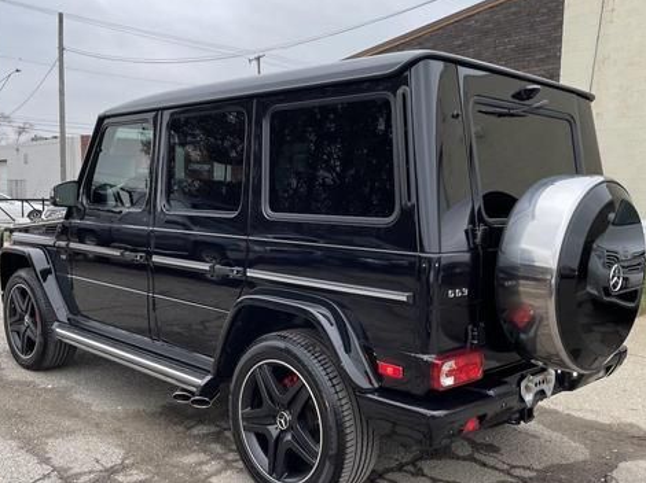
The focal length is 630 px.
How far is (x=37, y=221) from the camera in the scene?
5.24m

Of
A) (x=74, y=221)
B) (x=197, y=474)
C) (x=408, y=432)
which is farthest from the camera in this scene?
(x=74, y=221)

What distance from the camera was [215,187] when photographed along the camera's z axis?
11.7ft

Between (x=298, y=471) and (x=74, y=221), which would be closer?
(x=298, y=471)

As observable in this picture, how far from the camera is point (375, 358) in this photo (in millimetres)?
2756

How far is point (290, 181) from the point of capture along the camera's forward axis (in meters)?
3.16

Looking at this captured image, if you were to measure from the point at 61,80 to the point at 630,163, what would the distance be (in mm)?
20583

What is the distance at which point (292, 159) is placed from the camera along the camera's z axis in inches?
124

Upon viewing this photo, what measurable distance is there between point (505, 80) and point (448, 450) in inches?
84.3

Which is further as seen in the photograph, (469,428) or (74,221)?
(74,221)

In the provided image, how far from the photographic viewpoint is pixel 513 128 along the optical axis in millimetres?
3166

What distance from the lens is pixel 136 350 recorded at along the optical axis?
4008 millimetres

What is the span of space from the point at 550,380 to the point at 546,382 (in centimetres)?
4

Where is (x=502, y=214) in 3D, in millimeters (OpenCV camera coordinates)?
(838, -125, 2964)

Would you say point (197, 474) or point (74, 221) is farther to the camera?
point (74, 221)

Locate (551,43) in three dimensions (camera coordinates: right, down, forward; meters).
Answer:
(4.83, -4.19, 13.47)

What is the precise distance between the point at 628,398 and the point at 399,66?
135 inches

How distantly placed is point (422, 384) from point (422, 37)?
46.9 feet

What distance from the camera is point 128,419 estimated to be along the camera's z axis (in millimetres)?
4161

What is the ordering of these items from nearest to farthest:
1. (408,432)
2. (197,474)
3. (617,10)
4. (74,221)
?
(408,432)
(197,474)
(74,221)
(617,10)

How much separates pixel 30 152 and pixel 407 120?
153 ft

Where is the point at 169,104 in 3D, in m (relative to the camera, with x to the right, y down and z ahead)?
(-0.94, -0.84, 3.88)

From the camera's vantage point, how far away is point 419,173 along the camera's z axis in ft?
8.58
